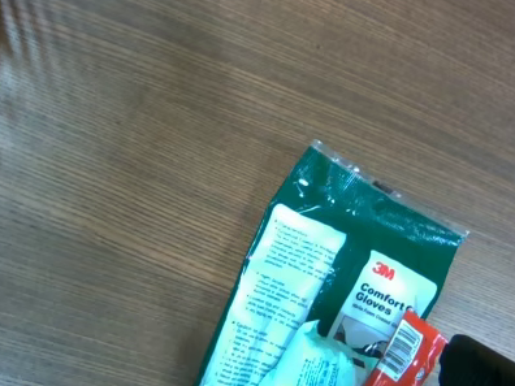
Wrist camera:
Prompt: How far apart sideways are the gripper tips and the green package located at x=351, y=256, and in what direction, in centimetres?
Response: 8 cm right

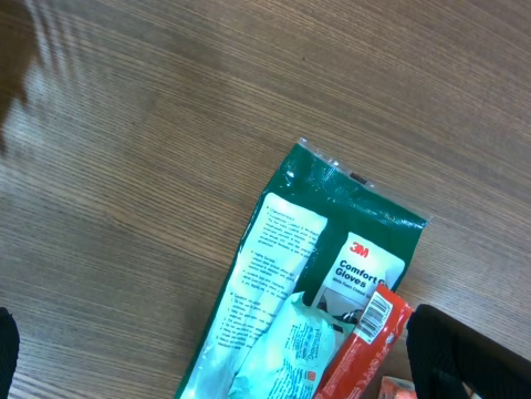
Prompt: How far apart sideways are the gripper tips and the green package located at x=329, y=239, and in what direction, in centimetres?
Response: 8 cm right

